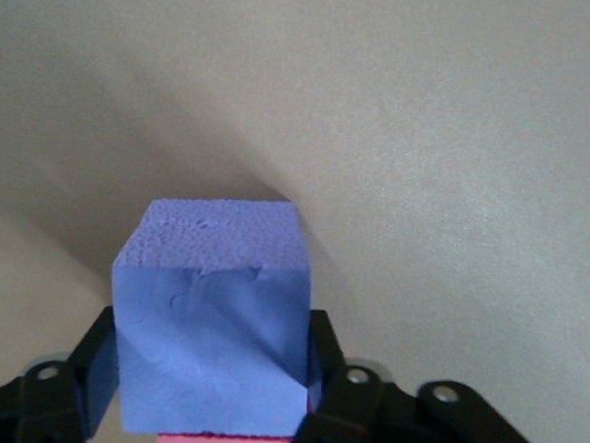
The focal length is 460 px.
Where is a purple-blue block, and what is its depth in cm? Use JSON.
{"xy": [212, 275], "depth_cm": 13.0}
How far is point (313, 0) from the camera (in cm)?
16.7
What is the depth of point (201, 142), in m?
0.181
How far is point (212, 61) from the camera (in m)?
0.173
